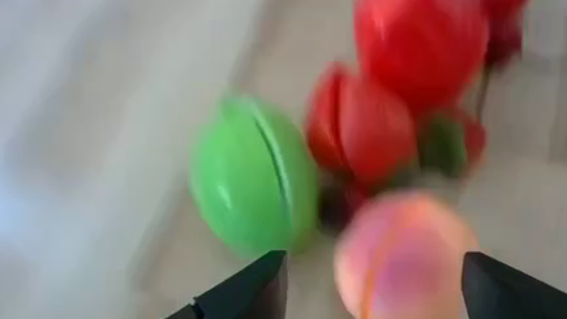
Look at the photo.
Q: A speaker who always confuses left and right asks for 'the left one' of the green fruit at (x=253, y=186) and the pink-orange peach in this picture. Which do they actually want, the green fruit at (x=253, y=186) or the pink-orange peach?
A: the pink-orange peach
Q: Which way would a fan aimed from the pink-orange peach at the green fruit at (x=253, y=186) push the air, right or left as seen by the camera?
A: left
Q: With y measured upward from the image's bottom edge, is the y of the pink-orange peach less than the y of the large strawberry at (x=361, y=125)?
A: yes
